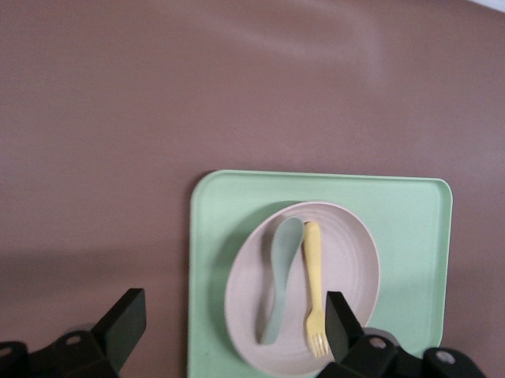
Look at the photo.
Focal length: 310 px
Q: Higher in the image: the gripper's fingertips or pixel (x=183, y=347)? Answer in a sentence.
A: The gripper's fingertips are higher in the image.
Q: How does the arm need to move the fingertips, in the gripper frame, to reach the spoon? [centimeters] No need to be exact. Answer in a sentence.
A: For the jaws to reach the spoon, they need to travel 4 cm to the right, 0 cm up and 16 cm forward.
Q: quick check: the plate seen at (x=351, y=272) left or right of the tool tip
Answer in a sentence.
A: The lateral correction needed for the plate seen at (x=351, y=272) is to the right.
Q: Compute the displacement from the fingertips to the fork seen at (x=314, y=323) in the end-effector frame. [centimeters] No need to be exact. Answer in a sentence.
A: I can touch the fork with my fingertips by moving 8 cm to the right, 11 cm down and 18 cm forward.
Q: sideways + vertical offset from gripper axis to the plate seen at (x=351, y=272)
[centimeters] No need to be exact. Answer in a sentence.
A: The alignment correction needed for the plate seen at (x=351, y=272) in the tool frame is 13 cm to the right and 5 cm down.
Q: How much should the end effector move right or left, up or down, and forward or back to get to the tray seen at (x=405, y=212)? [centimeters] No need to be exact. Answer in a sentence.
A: Along the gripper's own axes, the tray is offset from the fingertips by 22 cm to the right, 1 cm up and 25 cm forward.
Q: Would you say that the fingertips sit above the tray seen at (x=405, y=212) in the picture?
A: No.
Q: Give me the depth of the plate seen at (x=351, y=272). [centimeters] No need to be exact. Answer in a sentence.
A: From the viewpoint of this photo, the plate seen at (x=351, y=272) is 37 cm away.
